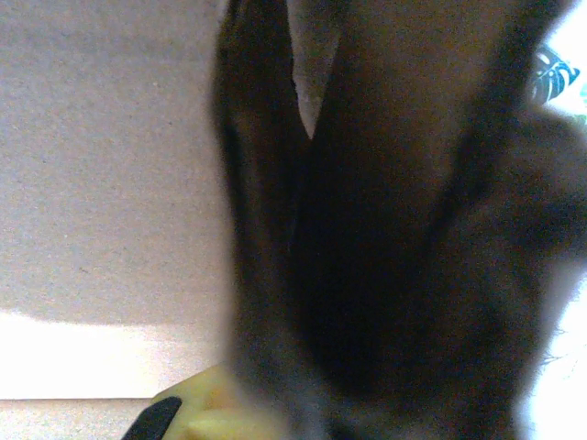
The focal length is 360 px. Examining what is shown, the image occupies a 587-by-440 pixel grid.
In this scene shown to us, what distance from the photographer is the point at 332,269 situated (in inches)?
6.66

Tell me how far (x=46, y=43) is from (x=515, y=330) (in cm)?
32.0

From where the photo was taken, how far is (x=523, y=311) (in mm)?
169

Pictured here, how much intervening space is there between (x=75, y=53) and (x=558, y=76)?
11.43 inches

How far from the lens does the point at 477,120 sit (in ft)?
0.632

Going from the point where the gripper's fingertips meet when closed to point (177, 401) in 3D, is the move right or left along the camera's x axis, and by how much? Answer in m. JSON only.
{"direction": "left", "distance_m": 0.022}

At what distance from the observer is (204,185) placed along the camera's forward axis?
0.640ft

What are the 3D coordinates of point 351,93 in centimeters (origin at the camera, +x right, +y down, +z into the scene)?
(2.9, -6.7, 18.9)

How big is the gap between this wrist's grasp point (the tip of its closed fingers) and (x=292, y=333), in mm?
68

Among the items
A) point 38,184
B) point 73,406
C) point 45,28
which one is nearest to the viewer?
point 73,406

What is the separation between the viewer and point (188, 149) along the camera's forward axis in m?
0.205

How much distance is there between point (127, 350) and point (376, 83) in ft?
0.581

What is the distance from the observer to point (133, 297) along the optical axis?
0.163 metres

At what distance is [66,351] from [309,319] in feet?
0.343

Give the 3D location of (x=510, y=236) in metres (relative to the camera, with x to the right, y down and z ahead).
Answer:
(0.106, 0.008, 0.176)

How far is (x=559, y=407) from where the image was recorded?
0.163 metres

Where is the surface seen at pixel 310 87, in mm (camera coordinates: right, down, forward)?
(8, -71, 191)

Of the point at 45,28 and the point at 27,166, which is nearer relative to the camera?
the point at 27,166

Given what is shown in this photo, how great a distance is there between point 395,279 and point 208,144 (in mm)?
128

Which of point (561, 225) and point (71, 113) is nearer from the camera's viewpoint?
point (561, 225)

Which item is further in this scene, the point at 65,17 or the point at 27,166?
the point at 65,17

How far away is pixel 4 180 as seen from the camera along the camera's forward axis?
0.183m

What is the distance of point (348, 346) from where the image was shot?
16.0cm

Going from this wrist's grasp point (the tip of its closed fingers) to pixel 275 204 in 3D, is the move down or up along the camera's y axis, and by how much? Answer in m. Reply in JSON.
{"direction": "up", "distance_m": 0.043}

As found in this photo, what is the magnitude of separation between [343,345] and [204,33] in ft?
0.747

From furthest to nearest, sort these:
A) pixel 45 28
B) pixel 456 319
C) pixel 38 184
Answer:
pixel 45 28 > pixel 38 184 > pixel 456 319

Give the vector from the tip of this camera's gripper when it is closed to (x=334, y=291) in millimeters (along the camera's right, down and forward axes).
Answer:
(16, -3, 73)
